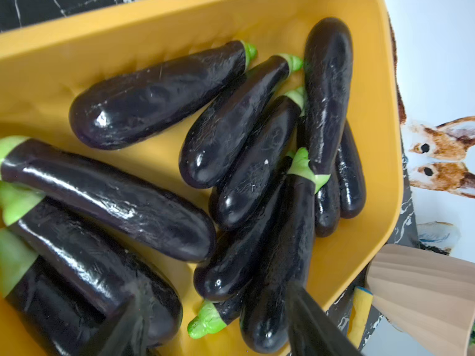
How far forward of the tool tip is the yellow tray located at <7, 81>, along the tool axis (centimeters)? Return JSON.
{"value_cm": 3.7}

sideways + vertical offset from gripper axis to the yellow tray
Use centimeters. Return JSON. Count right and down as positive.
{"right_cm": -9.6, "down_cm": -8.0}

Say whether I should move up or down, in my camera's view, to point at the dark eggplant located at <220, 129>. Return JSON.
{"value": "up"}

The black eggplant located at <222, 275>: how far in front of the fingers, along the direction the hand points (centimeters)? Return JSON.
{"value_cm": 4.4}

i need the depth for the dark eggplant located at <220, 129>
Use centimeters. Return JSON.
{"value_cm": 15.2}

